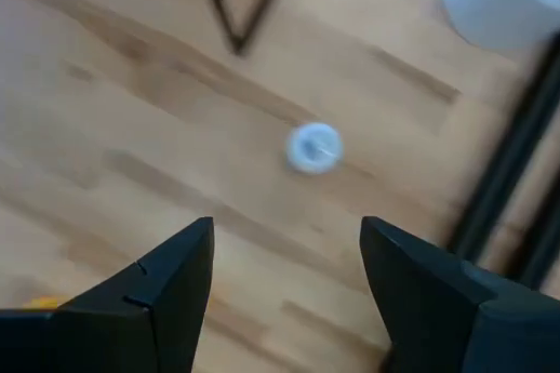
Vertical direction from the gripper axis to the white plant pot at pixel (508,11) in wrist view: Up
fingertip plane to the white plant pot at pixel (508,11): 17 cm
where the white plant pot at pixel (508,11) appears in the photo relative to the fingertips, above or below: Above
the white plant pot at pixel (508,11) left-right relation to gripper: Right
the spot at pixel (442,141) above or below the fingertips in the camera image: Above
